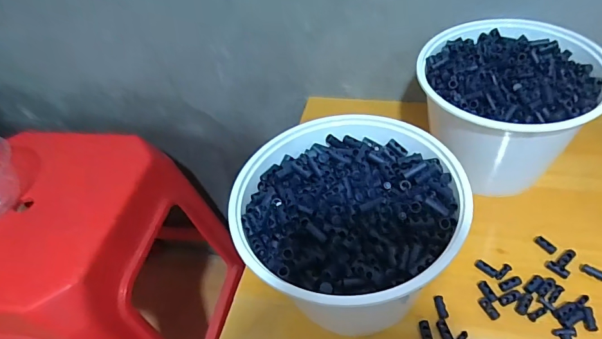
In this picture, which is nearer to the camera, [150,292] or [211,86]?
[211,86]

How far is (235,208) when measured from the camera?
11.65 inches

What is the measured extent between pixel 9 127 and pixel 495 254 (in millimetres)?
836

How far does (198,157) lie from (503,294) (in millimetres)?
530

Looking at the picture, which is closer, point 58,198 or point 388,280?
point 388,280

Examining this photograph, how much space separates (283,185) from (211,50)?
30.4cm

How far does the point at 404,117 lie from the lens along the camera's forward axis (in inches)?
19.65

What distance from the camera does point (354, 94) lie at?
533 mm

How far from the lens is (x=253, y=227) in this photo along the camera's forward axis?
28.8cm

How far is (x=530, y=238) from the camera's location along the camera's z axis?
363 mm

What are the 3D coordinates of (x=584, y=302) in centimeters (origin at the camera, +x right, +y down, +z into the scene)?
(23.5, 11.0, 31.5)

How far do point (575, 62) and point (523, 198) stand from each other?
0.454 feet

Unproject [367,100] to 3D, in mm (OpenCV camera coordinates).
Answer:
(88, -90, 532)

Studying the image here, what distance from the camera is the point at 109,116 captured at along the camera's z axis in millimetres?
669

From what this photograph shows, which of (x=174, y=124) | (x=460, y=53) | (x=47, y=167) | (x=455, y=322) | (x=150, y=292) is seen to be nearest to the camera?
(x=455, y=322)

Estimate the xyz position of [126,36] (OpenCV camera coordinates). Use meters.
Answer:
(-0.232, -0.177, 0.570)

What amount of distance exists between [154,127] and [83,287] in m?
0.290

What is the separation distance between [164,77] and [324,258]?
435mm

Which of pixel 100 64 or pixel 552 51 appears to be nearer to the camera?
pixel 552 51

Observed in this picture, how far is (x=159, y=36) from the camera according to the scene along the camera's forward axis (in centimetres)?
56.0

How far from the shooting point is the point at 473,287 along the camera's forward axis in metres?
0.339

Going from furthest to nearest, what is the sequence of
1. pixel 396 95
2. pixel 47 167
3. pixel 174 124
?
pixel 174 124 → pixel 47 167 → pixel 396 95

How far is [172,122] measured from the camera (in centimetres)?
65.6
